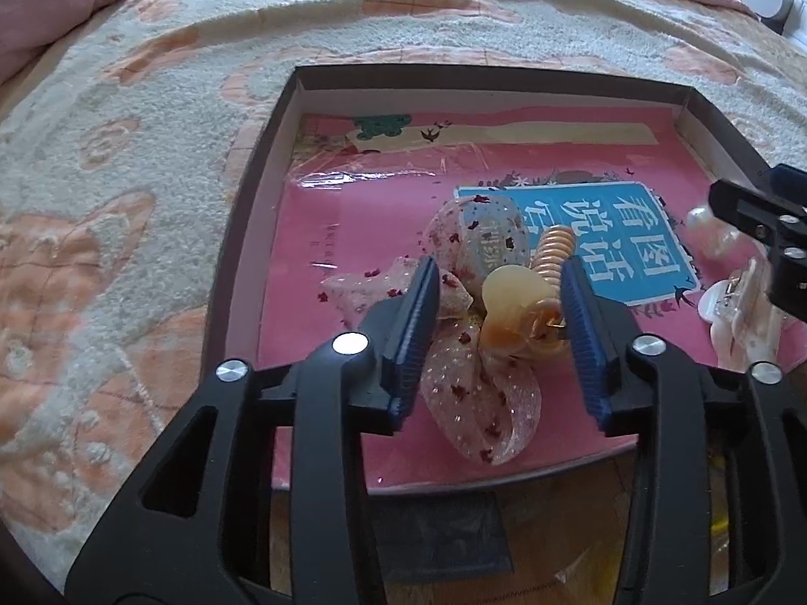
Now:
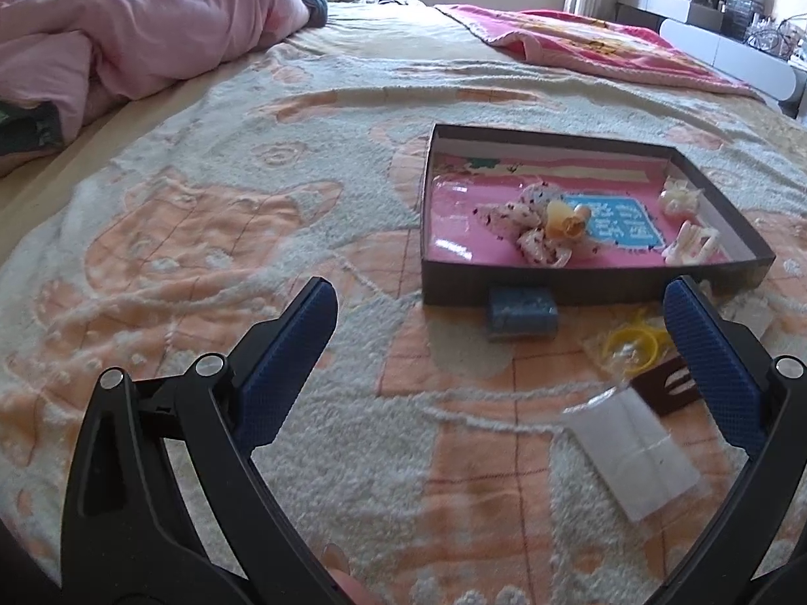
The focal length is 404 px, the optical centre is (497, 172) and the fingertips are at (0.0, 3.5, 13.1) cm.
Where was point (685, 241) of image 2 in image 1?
[747, 305]
